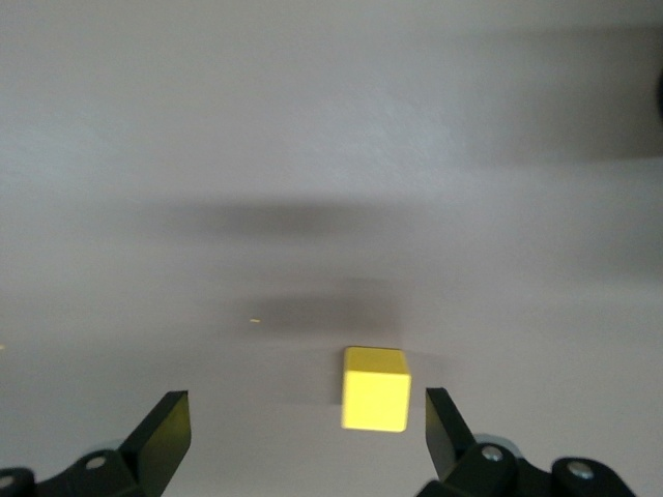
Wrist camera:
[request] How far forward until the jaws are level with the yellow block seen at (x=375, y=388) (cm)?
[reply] 14.2 centimeters.
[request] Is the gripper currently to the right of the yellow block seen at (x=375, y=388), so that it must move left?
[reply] No.
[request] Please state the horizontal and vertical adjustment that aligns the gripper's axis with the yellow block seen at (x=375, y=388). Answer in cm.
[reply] Right 4.5 centimeters / down 6.5 centimeters.
